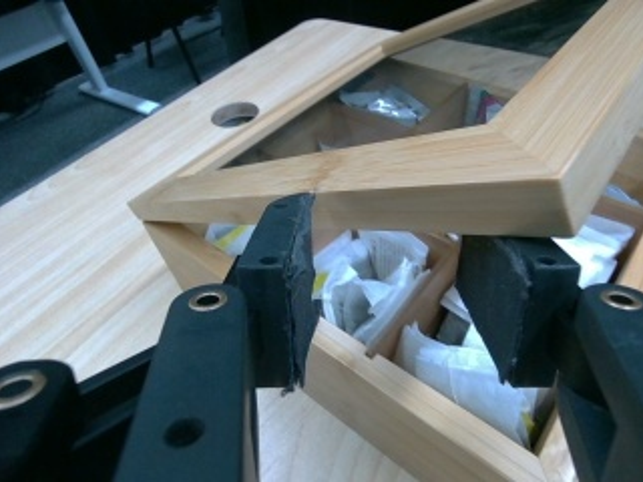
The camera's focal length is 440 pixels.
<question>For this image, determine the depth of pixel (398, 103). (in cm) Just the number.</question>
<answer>32.0</answer>
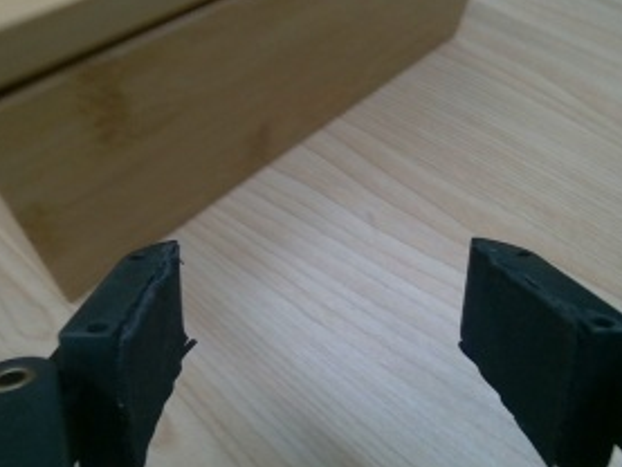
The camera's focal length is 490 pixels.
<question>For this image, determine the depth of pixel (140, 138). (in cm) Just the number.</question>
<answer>13.1</answer>
